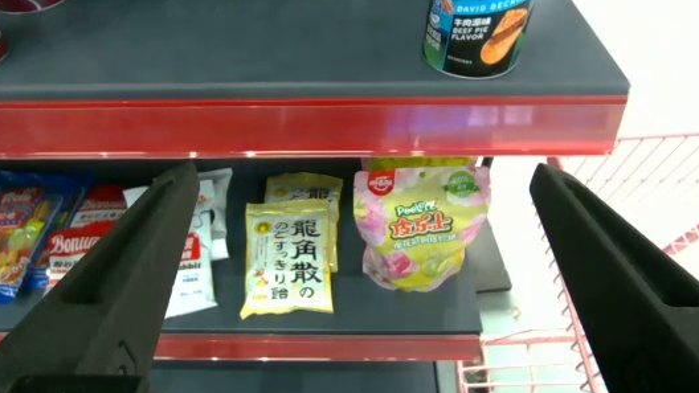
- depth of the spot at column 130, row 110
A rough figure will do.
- approximately 11 inches
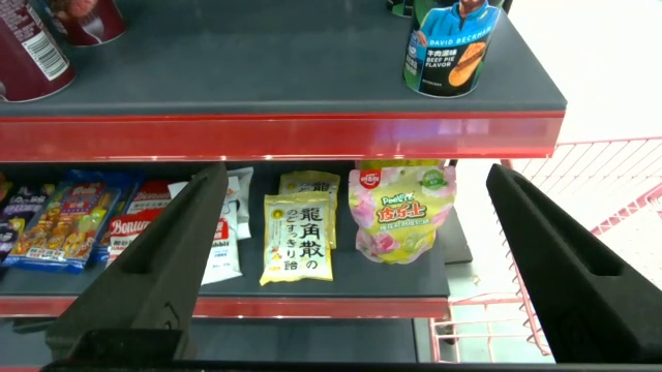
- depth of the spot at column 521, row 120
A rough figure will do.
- approximately 12 inches
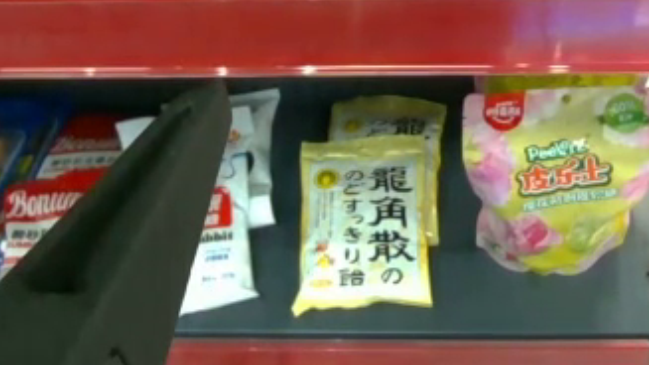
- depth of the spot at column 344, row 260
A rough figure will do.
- approximately 28 inches
